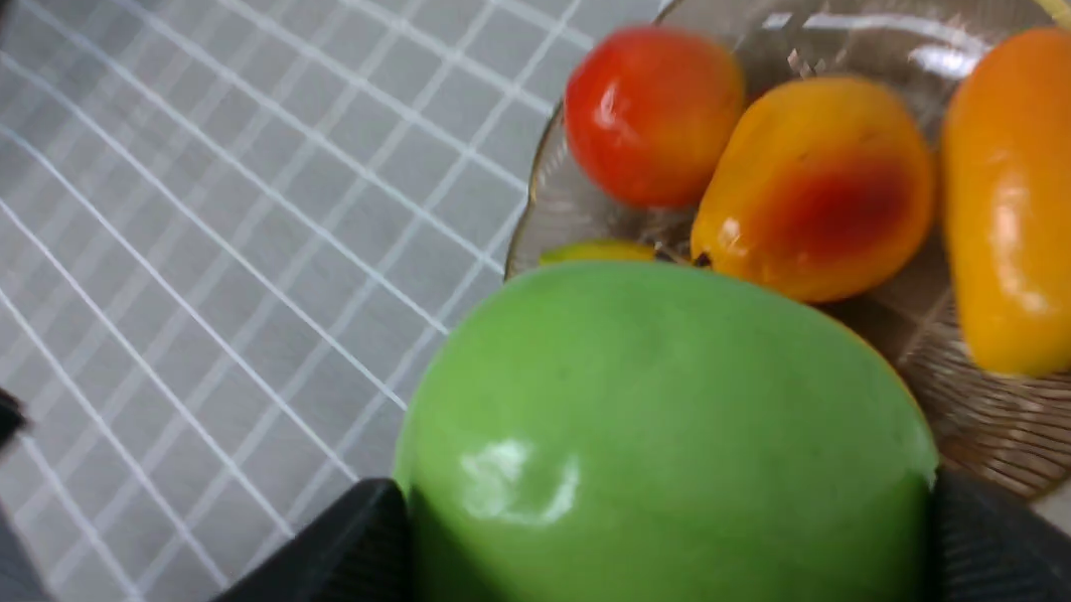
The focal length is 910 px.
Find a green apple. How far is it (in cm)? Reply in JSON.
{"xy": [666, 452], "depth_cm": 9.1}
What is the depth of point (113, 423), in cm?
45.0
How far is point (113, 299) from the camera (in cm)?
47.5
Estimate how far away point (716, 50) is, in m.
0.360
